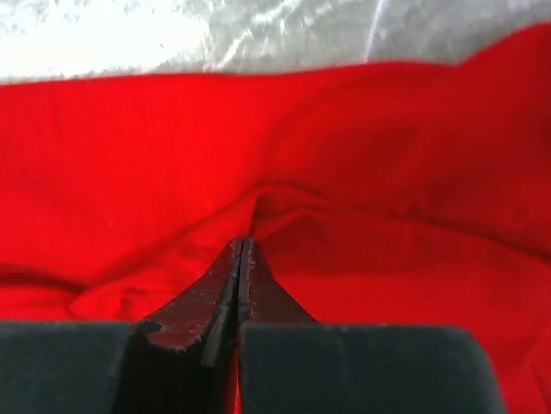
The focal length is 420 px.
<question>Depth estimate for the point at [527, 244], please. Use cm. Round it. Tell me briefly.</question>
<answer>In this image, the depth of the point at [527, 244] is roughly 17cm.</answer>
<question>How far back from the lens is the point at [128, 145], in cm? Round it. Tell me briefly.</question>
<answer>Relative to the camera, the point at [128, 145] sits at a depth of 16cm.</answer>
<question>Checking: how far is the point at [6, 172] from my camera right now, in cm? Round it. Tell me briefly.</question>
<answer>The point at [6, 172] lies at roughly 16cm from the camera.</answer>
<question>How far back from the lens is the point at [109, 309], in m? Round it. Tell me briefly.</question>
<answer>Relative to the camera, the point at [109, 309] sits at a depth of 0.18m.</answer>
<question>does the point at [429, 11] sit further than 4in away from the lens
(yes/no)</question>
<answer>yes</answer>
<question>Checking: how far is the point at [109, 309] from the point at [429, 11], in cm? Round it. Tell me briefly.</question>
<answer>The 3D distance between the point at [109, 309] and the point at [429, 11] comes to 17cm.</answer>
